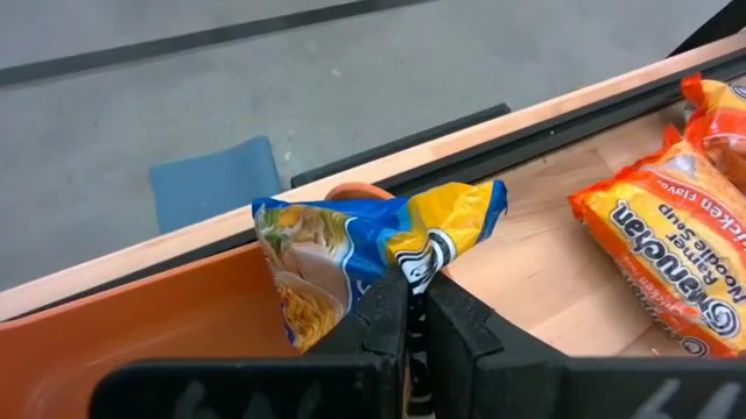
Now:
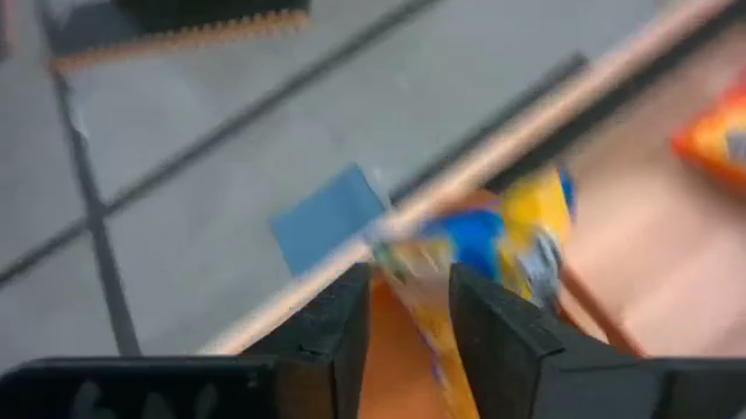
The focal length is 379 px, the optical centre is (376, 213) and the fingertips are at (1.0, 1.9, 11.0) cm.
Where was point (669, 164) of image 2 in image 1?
[564, 218]
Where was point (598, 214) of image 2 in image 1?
[490, 246]
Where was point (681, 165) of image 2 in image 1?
[574, 222]
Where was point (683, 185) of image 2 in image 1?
[572, 240]
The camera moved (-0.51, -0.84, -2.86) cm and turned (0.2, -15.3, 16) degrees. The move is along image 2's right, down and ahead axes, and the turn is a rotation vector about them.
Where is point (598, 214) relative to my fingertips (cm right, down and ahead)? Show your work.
Match in image 1: (490, 246)
Lens distortion: small, but the parallax is too slight for a reliable depth
Depth ≈ 24.1 cm
Right of the camera ≈ 14.3 cm
Down from the camera ≈ 0.1 cm
Offset = (right, down, depth) - fingertips = (14.3, 0.1, 24.1) - (1.0, 1.9, 11.0) = (13.3, -1.8, 13.1) cm
Would closing now pinch that exact spot? no
